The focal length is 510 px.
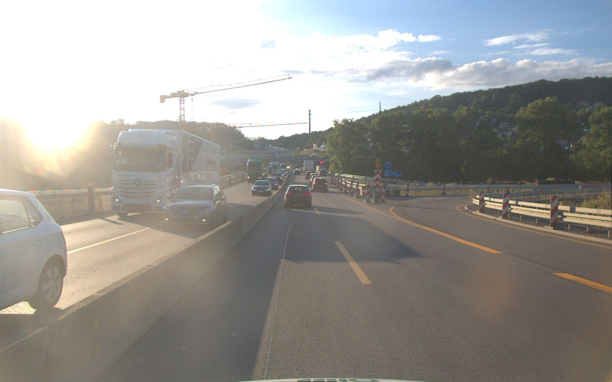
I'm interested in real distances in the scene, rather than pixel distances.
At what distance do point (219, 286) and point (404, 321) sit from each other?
10.6 feet

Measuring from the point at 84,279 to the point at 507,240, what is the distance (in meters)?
12.3

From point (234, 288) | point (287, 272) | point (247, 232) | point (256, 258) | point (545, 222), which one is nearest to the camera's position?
point (234, 288)

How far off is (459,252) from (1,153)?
32940 millimetres

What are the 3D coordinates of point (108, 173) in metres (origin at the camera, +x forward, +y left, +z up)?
(51.14, 20.10, 1.35)

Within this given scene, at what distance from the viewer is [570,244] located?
48.4 ft

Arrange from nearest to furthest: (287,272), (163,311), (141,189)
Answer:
(163,311) < (287,272) < (141,189)

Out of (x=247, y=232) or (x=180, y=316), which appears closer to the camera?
(x=180, y=316)

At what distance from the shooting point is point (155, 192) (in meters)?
23.5

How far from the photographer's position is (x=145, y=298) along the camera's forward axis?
541cm

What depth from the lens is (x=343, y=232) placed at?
17.3 m

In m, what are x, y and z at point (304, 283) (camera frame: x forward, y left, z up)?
(8.25, 0.10, -1.46)

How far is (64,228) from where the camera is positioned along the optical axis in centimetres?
669

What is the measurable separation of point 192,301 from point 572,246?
11415mm

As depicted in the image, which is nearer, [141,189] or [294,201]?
[141,189]

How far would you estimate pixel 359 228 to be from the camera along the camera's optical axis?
18883 mm

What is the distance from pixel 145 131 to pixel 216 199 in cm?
906

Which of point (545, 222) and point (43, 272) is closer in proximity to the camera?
point (43, 272)

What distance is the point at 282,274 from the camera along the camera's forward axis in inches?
362

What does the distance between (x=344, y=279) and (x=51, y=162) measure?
38241 millimetres

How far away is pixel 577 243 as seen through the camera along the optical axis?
1521cm

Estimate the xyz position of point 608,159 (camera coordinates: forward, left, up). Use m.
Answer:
(16.00, -9.24, 0.83)

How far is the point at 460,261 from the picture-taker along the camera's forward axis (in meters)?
11.0
